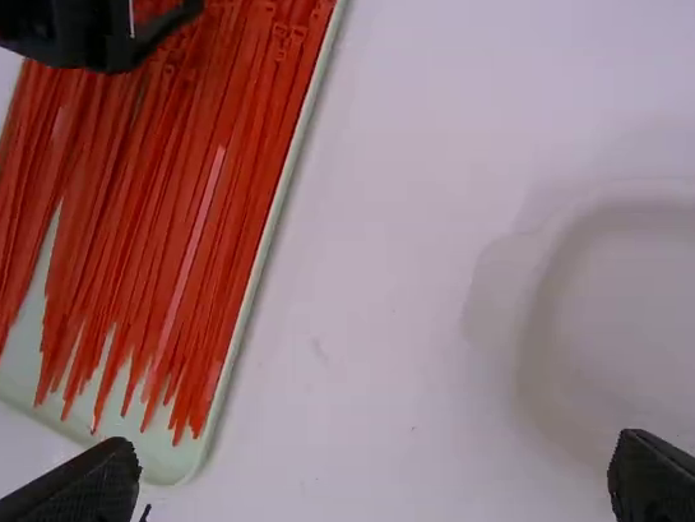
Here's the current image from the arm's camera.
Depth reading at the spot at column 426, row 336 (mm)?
286 millimeters
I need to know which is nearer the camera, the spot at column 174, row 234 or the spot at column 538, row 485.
the spot at column 538, row 485
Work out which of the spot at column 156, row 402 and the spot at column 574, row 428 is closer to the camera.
the spot at column 574, row 428
